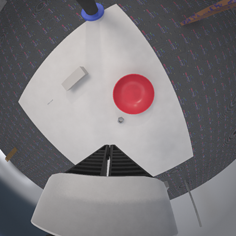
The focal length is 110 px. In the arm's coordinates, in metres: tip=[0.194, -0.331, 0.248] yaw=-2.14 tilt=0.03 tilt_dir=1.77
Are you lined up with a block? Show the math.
Block: pixel (74, 78)
Going straight down, the gripper lands at: (117, 89)
Gap right in the picture ≈ -0.157 m
Gap up in the picture ≈ 0.056 m
Picture right, in the arm's axes = (cos(yaw), sin(yaw)) = (cos(-2.14), sin(-2.14)) = (-0.539, -0.842)
Picture up, in the arm's axes = (-sin(yaw), cos(yaw)) = (0.842, -0.539)
Move = gap right × picture right + gap up × picture up = -0.157 × (-0.539, -0.842) + 0.056 × (0.842, -0.539) = (0.132, 0.102) m
New position = tip + move = (0.194, -0.331) + (0.132, 0.102) = (0.326, -0.229) m
Length of the move = √(0.132² + 0.102²) = 0.167 m
Lined up (within 0.02 m)? 0.167 ≥ 0.02, so no
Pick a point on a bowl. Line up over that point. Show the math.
Bowl: pixel (133, 94)
Going straight down, the gripper lands at: (117, 89)
Gap right in the picture ≈ 0.062 m
Gap up in the picture ≈ -0.022 m
Picture right, in the arm's axes = (cos(yaw), sin(yaw)) = (cos(-2.14), sin(-2.14)) = (-0.539, -0.842)
Picture up, in the arm's axes = (-sin(yaw), cos(yaw)) = (0.842, -0.539)
Move = gap right × picture right + gap up × picture up = 0.062 × (-0.539, -0.842) + (-0.022) × (0.842, -0.539) = (-0.052, -0.040) m
New position = tip + move = (0.194, -0.331) + (-0.052, -0.040) = (0.142, -0.371) m
Length of the move = √((-0.052)² + (-0.040)²) = 0.066 m
Lined up already (within 0.02 m)? 0.066 ≥ 0.02, so no
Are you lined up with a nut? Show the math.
Nut: pixel (120, 122)
Going straight down, the gripper lands at: (117, 89)
Gap right in the picture ≈ 0.010 m
Gap up in the picture ≈ -0.147 m
Picture right, in the arm's axes = (cos(yaw), sin(yaw)) = (cos(-2.14), sin(-2.14)) = (-0.539, -0.842)
Picture up, in the arm's axes = (-sin(yaw), cos(yaw)) = (0.842, -0.539)
Move = gap right × picture right + gap up × picture up = 0.010 × (-0.539, -0.842) + (-0.147) × (0.842, -0.539) = (-0.129, 0.071) m
New position = tip + move = (0.194, -0.331) + (-0.129, 0.071) = (0.065, -0.260) m
Length of the move = √((-0.129)² + 0.071²) = 0.147 m
Lined up (within 0.02 m)? 0.147 ≥ 0.02, so no
